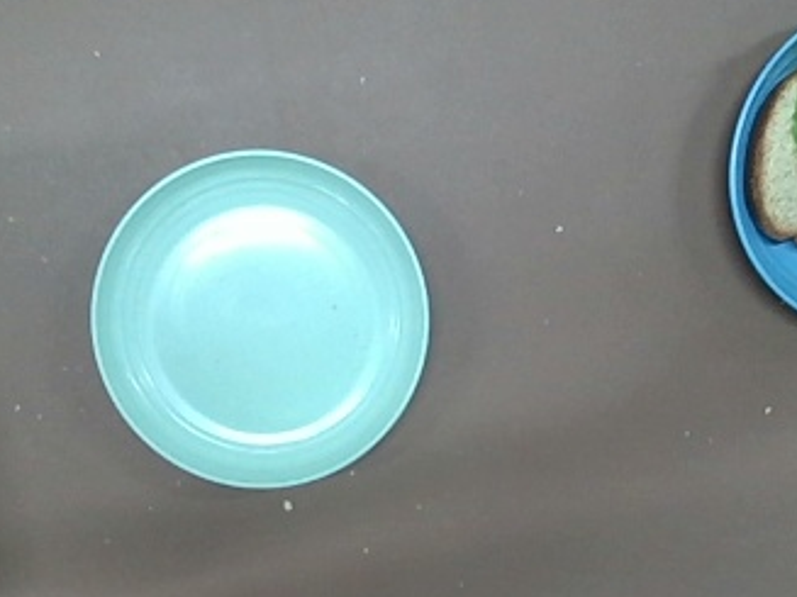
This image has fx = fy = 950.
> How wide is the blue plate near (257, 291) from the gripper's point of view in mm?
198 millimetres.
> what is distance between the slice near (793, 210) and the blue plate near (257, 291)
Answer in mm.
323 millimetres.
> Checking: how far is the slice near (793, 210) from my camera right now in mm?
558 millimetres.
